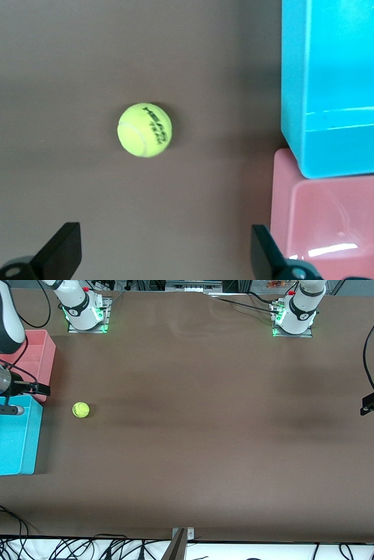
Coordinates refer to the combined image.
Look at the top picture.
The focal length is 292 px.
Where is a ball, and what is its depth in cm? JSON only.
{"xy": [145, 130], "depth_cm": 32.8}
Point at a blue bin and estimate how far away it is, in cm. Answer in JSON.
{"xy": [351, 147], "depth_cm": 35.2}
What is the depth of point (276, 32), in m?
0.355
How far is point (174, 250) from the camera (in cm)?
46.8
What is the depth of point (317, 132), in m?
0.397
